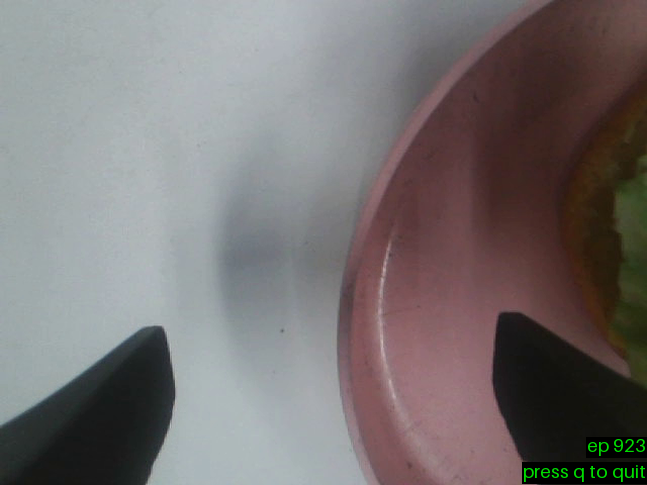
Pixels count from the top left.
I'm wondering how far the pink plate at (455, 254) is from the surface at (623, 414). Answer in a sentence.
Taking depth into account, the surface at (623, 414) and the pink plate at (455, 254) are 3.2 inches apart.
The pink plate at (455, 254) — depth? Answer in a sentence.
The distance from the camera to the pink plate at (455, 254) is 6.3 inches.
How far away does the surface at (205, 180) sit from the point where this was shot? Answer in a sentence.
The z-distance from the camera to the surface at (205, 180) is 6.1 inches.
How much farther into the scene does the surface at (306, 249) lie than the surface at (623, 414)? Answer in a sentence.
Taking the surface at (623, 414) as the reference, the surface at (306, 249) is farther away by 3.1 inches.
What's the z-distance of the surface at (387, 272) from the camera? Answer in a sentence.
From the look of it, the surface at (387, 272) is 6.3 inches from the camera.
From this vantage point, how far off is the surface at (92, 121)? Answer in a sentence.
The distance between the lens and the surface at (92, 121) is 5.9 inches.
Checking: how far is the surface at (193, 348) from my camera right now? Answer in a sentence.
The camera sees the surface at (193, 348) at a depth of 6.4 inches.
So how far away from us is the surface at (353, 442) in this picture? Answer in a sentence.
The distance between the camera and the surface at (353, 442) comes out to 6.5 inches.
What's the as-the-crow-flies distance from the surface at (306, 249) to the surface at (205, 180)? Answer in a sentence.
Between the surface at (306, 249) and the surface at (205, 180), the distance is 1.5 inches.
